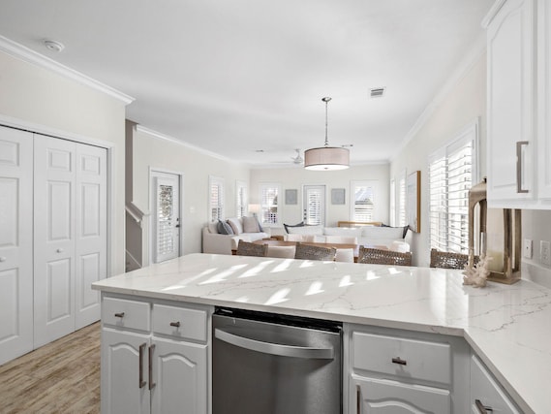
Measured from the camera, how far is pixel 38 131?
2628 millimetres

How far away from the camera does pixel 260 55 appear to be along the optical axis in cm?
258

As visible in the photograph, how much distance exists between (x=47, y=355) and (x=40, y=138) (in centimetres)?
189

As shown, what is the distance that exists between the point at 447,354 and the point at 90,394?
7.50 ft

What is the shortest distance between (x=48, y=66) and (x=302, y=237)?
13.7 ft

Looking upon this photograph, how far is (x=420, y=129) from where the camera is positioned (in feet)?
14.5

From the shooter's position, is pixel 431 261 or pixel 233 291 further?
pixel 431 261

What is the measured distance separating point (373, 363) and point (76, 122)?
3.30 m

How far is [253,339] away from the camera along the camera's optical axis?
1.28m

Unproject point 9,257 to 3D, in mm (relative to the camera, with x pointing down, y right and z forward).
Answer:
(410, -2171, 2447)

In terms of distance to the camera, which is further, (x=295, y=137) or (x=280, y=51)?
(x=295, y=137)

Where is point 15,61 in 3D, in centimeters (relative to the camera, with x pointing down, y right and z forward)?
(-119, -213, 245)

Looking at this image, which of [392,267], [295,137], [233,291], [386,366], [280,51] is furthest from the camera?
[295,137]

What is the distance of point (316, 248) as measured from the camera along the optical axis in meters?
2.50

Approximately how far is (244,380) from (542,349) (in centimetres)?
109

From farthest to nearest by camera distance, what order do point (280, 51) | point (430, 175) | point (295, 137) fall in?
1. point (295, 137)
2. point (430, 175)
3. point (280, 51)

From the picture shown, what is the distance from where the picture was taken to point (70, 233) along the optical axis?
295 cm

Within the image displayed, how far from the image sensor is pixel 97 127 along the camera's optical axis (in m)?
3.19

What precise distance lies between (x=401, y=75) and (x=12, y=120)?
346cm

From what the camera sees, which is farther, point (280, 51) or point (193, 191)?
point (193, 191)

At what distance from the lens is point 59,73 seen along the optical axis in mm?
2773

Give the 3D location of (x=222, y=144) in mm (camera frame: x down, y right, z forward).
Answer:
(-1304, -1116, 6264)

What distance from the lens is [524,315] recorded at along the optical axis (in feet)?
3.82
